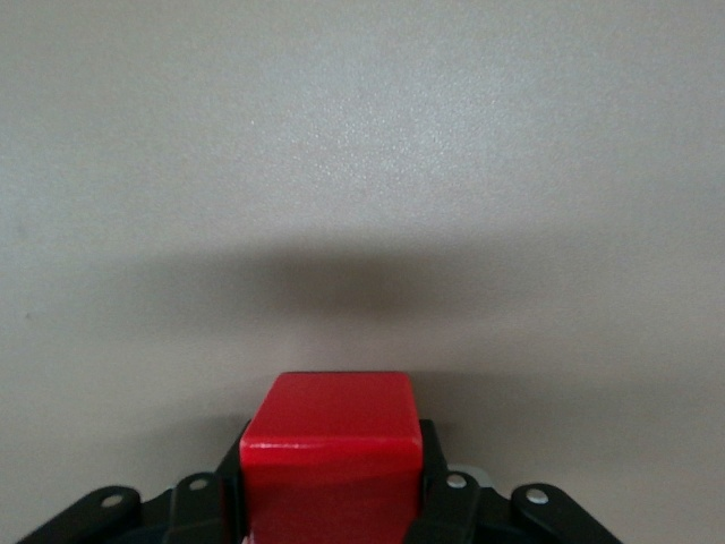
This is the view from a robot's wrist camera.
Query: Is the separation between the red block seen at (x=331, y=435) and the camera under 260 mm? Reply YES or NO.
Result: YES
Query: What's the depth of pixel (x=637, y=234) in this frame (millimetres)? Answer in a sentence.
Result: By my estimate, pixel (x=637, y=234) is 154 mm from the camera.
Query: Along the viewing direction, how far away is pixel (x=206, y=432) (millimetres)? Answer in a sentence.
Result: From where the picture was taken, pixel (x=206, y=432) is about 168 mm away.
Query: How far away does pixel (x=638, y=279) sit from the point where this was shot (millimetres)? Answer in a sentence.
Result: Pixel (x=638, y=279) has a depth from the camera of 156 mm.
Query: what's the real distance the red block seen at (x=331, y=435) to pixel (x=306, y=160)
Use millimetres. Answer in a sentence.
Result: The red block seen at (x=331, y=435) and pixel (x=306, y=160) are 90 mm apart.
